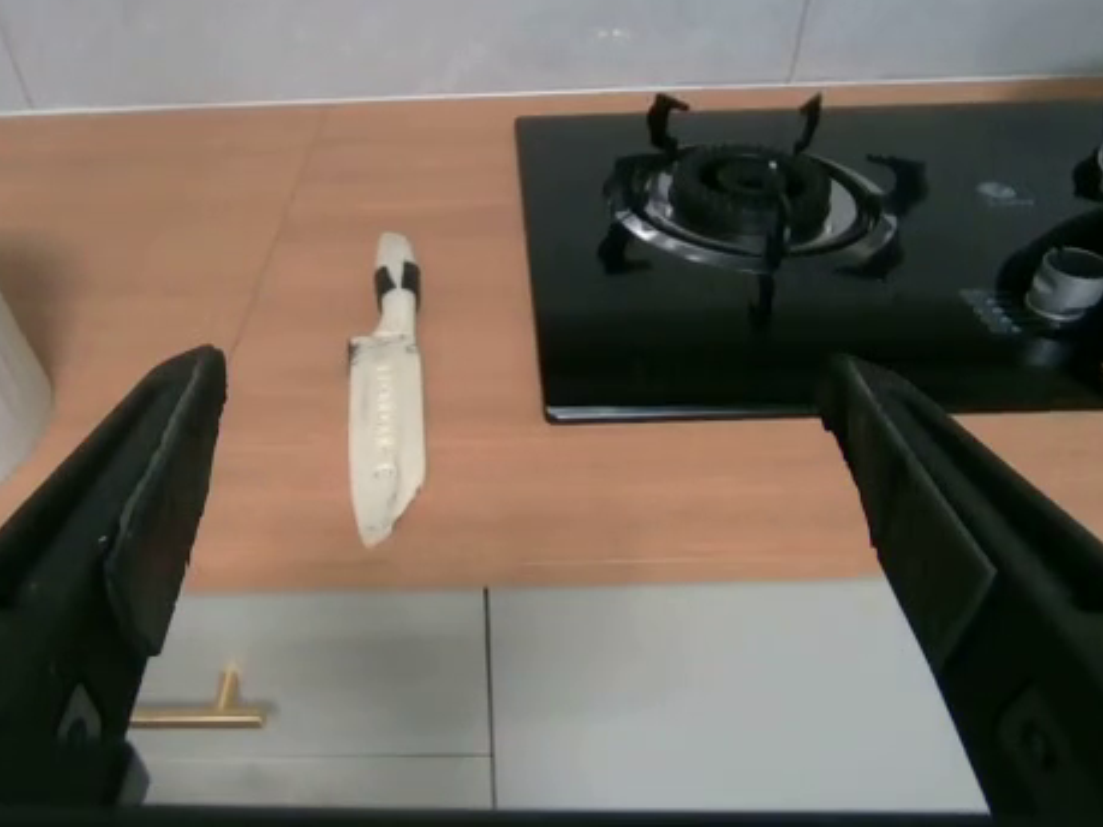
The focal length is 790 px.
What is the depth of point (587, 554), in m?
0.383
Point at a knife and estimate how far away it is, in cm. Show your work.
Location: (385, 354)
Opposite edges: (352, 390), (421, 390)
Size in pixels = 421 - 352 = 69 px
Physical size ≈ 3.9 cm
Depth = focal length · physical size / size in pixels = 790 · 3.9 / 69 = 44.7 cm
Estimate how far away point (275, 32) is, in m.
0.784
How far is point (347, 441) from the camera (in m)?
0.436
